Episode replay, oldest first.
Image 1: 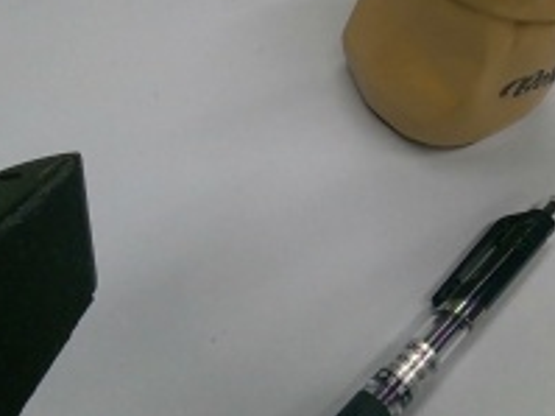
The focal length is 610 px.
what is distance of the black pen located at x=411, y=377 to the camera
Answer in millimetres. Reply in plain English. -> 158 millimeters or so.
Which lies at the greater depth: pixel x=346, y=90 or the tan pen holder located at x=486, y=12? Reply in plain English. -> Pixel x=346, y=90 is the farther one.
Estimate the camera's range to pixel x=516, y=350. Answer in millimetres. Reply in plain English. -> Its depth is about 175 millimeters.
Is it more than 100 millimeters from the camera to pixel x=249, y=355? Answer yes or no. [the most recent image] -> yes
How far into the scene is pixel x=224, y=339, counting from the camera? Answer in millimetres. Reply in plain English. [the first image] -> 170 millimeters.
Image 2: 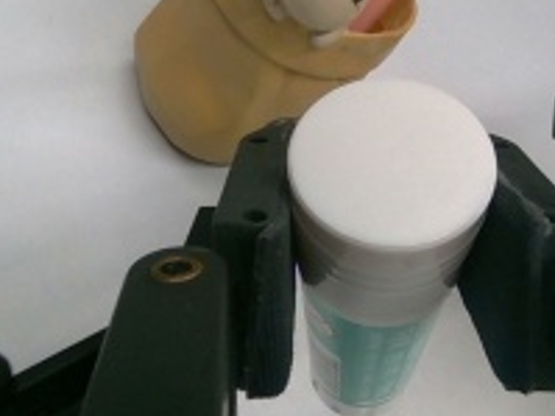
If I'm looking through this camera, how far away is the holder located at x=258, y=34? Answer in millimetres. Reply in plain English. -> That's 182 millimeters.
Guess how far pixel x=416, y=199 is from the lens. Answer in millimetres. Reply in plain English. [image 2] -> Somewhere near 86 millimeters.
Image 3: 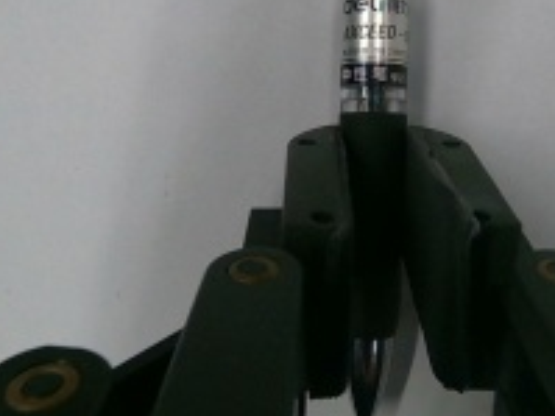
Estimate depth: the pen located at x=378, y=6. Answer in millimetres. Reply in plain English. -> Its depth is about 92 millimeters.
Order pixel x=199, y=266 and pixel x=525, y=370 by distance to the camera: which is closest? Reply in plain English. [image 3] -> Pixel x=525, y=370 sits closer.
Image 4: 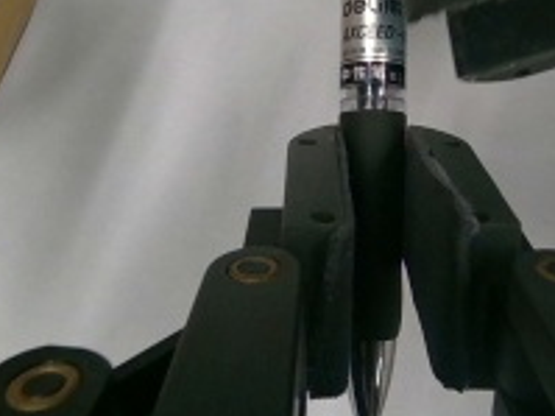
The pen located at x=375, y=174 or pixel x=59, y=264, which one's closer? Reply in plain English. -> Closer: the pen located at x=375, y=174
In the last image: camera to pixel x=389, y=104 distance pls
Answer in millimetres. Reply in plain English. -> Maybe 91 millimeters.
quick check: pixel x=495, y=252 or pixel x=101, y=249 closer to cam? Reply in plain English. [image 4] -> I'd say pixel x=495, y=252.
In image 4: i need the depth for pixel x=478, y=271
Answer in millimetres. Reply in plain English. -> Maybe 76 millimeters.
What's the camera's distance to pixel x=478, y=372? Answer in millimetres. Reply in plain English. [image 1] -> It's 170 millimeters away.
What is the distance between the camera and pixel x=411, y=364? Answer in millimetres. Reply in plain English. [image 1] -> About 159 millimeters.
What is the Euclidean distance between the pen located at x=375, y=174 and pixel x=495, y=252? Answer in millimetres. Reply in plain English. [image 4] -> Around 24 millimeters, point to point.
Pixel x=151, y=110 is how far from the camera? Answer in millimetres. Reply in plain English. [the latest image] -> About 163 millimeters from the camera.
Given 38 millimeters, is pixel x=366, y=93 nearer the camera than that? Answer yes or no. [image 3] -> no
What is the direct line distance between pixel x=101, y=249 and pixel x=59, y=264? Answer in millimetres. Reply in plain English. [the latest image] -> Somewhere around 11 millimeters.
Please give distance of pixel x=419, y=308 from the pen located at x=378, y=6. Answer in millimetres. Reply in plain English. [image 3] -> Around 47 millimeters.
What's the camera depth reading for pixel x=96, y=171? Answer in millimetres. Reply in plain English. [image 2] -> Roughly 211 millimeters from the viewpoint.
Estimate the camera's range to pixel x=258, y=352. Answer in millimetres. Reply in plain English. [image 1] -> Close to 168 millimeters.
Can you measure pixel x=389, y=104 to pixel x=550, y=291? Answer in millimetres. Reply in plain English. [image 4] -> About 37 millimeters, straight-line.
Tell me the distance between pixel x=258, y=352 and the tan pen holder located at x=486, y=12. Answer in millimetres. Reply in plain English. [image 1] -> Looks like 114 millimeters.
